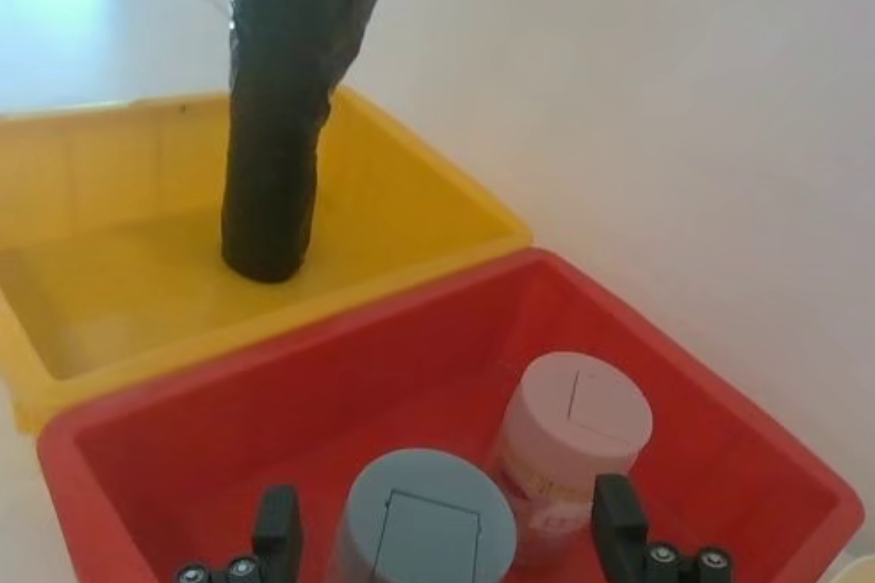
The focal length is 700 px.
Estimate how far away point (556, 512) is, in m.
0.249
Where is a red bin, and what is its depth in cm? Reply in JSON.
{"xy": [198, 451], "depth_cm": 24.9}
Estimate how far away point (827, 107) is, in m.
0.287
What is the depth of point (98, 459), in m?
0.217
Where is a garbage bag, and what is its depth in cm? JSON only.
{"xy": [286, 100], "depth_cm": 30.6}
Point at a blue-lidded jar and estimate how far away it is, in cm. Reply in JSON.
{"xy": [419, 548], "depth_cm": 18.5}
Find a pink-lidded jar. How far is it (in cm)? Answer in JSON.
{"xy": [571, 435], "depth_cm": 23.3}
